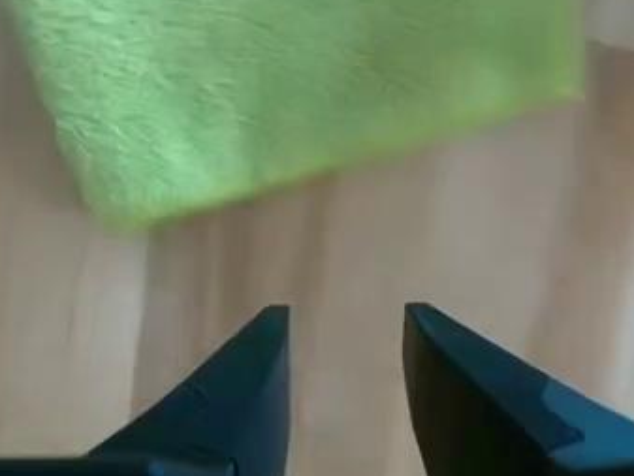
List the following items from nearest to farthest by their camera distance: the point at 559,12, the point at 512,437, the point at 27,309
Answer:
the point at 512,437
the point at 27,309
the point at 559,12

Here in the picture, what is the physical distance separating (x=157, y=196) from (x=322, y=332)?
0.220ft

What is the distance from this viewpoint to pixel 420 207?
0.197 metres

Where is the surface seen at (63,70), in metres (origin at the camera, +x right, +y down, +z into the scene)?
(-0.070, -0.046, 0.164)

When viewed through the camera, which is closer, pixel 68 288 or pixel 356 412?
pixel 68 288

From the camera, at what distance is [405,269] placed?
199 millimetres

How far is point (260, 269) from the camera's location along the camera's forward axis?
18.8cm

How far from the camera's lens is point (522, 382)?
76mm

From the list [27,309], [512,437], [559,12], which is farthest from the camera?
[559,12]

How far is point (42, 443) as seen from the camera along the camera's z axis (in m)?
0.181

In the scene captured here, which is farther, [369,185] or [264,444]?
[369,185]

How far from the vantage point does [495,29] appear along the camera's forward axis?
19.2cm

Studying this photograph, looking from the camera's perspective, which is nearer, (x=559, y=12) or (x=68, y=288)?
(x=68, y=288)

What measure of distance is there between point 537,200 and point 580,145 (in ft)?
0.076

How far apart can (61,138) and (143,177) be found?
2.5 cm

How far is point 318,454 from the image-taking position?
0.666 feet

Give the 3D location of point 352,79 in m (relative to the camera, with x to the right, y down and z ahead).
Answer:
(0.011, -0.048, 0.184)

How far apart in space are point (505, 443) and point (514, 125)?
0.151m

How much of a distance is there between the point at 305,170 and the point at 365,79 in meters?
0.033

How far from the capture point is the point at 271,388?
0.075 metres

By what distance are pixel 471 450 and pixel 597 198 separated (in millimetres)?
160

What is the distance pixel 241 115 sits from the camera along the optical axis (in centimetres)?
17.8

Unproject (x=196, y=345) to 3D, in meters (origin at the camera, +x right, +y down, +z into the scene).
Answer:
(-0.037, 0.033, 0.187)
